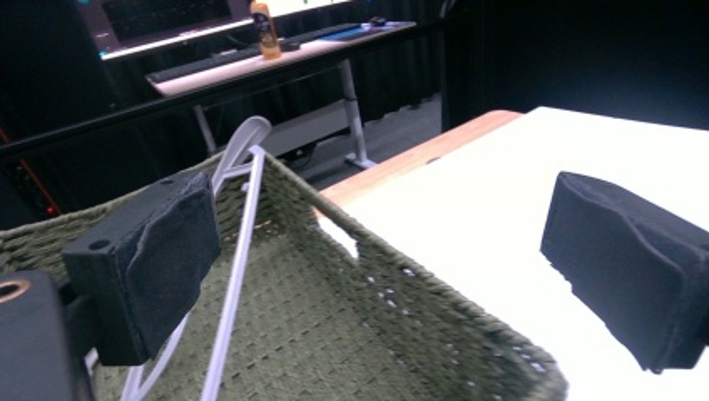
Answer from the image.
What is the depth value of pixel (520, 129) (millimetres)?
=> 618 millimetres
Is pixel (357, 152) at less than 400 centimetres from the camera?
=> Yes
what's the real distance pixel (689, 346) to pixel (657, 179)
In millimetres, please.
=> 480 millimetres
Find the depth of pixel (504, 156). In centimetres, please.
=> 54.7 centimetres
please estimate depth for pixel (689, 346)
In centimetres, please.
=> 6.3 centimetres
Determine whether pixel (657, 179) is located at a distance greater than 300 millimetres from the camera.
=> Yes
